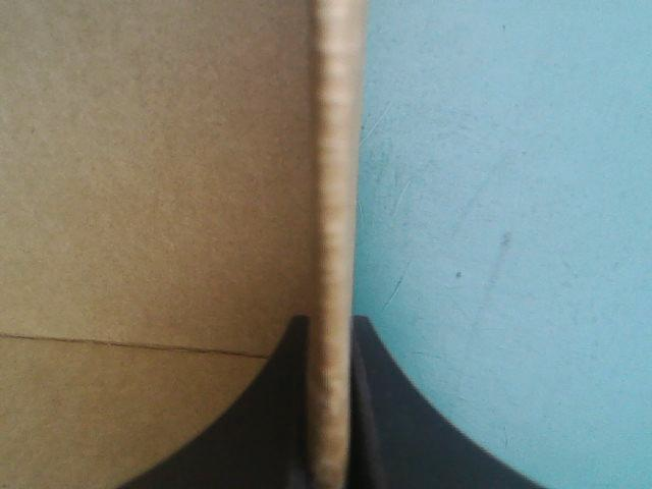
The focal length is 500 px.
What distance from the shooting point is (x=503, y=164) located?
33.0cm

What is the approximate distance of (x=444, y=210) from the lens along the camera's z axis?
32.9cm

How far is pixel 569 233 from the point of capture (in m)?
0.322

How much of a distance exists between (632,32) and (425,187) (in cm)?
17.3

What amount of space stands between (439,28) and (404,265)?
0.163m

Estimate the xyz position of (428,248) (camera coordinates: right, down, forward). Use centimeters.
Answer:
(6.7, 1.8, 32.6)

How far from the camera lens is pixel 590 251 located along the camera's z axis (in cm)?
32.0

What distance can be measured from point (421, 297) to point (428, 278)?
0.043ft

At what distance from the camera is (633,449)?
0.305m

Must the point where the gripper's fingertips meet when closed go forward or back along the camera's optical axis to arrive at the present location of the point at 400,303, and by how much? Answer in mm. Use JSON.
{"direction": "forward", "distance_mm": 201}

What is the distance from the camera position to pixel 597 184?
1.067 feet

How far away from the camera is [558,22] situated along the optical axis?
340 mm

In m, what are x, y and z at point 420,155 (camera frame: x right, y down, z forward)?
(0.063, -0.043, 0.334)

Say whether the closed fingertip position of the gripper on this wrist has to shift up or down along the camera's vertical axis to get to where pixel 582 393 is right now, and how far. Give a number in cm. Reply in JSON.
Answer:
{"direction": "down", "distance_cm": 7.3}

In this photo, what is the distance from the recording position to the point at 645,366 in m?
0.310

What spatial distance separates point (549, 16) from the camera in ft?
1.120

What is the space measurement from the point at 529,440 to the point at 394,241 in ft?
0.473

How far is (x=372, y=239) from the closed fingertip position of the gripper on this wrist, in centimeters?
21.0

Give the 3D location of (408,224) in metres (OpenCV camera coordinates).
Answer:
(0.055, 0.003, 0.329)

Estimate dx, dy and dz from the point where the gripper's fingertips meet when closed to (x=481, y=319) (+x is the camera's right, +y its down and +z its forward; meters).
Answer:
(0.097, 0.030, 0.196)

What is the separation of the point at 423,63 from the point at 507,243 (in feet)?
0.435

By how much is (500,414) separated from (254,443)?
0.283 m
